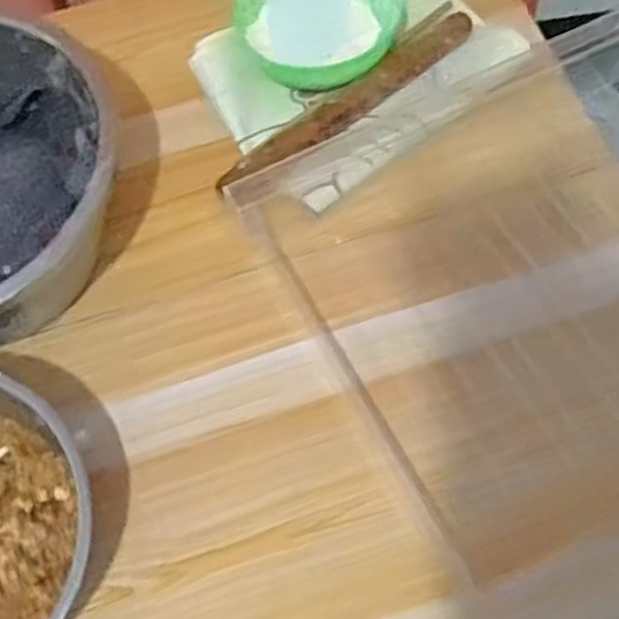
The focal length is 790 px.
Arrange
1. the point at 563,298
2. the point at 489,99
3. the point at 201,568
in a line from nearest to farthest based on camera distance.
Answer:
1. the point at 201,568
2. the point at 563,298
3. the point at 489,99

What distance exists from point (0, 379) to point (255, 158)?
27.3cm

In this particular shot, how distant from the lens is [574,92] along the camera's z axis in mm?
724

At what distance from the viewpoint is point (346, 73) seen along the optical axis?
0.70m

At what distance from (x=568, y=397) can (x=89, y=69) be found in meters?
0.43

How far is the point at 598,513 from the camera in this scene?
55.4cm

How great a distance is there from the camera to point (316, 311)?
0.64m

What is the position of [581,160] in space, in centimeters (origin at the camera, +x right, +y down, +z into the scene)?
(22.7, -12.3, 67.3)

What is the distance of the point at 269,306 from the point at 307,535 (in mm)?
190

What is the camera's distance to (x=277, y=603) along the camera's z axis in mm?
541

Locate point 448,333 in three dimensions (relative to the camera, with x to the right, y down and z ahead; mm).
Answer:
(107, 19, 610)

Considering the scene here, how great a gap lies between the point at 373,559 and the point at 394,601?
1.21 inches

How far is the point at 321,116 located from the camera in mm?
687

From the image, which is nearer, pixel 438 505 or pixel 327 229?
pixel 438 505

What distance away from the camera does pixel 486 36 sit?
0.73m

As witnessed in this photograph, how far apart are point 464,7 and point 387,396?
39.1 centimetres

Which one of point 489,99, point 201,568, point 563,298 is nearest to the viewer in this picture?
point 201,568

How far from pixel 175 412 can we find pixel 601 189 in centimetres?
38.9

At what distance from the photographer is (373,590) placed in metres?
0.54

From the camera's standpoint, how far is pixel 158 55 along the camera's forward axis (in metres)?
0.81

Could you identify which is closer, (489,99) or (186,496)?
(186,496)

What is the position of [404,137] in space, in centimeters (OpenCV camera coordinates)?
(8.1, -14.5, 68.8)

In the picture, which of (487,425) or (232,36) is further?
(232,36)
